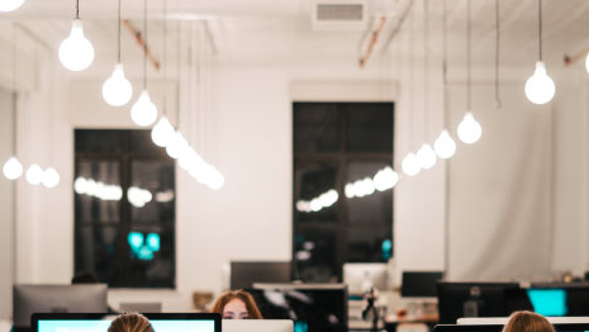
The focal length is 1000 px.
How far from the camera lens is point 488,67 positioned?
15047 millimetres

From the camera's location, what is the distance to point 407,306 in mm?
10937

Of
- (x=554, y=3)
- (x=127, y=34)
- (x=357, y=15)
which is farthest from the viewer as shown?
(x=127, y=34)

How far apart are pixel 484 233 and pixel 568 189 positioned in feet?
4.57

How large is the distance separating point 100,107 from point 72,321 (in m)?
11.5

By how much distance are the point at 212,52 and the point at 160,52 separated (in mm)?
736

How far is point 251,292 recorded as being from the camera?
698 centimetres

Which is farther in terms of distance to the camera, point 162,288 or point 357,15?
point 162,288

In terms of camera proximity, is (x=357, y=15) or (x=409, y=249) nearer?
(x=357, y=15)

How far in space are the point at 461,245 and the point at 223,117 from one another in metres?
4.04

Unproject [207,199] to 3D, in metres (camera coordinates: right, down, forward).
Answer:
(-1.30, 0.50, 14.96)

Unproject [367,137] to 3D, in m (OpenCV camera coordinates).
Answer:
(1.13, -0.44, 15.35)

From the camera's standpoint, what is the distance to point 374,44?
1325cm

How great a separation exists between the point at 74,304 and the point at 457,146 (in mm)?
9802

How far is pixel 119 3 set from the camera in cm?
821

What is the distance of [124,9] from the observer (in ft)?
28.4

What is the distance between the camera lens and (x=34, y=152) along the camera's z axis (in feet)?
48.4

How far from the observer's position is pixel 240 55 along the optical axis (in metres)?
14.5

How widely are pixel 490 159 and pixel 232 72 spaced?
4.09 m

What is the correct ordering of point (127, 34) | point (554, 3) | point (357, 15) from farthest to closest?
point (127, 34), point (554, 3), point (357, 15)

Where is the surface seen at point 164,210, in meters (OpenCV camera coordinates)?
(-1.96, 0.68, 15.17)

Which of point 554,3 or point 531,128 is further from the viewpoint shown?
point 531,128

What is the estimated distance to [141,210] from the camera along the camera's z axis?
49.8 feet
